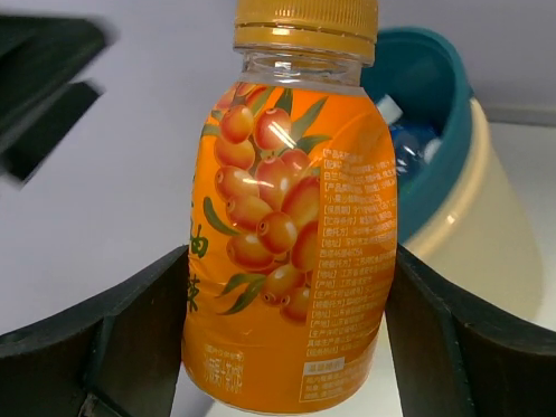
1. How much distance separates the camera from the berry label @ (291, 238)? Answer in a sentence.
Measured from the camera, the berry label @ (291, 238) is 4.1 inches away.
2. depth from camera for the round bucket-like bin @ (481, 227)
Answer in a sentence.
The depth of the round bucket-like bin @ (481, 227) is 11.5 inches.
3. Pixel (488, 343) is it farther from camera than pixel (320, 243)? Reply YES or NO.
NO
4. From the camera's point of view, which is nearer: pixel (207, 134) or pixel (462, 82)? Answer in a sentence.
Weighing pixel (207, 134) against pixel (462, 82) for camera distance, the nearer is pixel (207, 134).
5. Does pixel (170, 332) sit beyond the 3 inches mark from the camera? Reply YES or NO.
YES
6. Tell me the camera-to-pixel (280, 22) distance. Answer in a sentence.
Measured from the camera, pixel (280, 22) is 4.1 inches away.
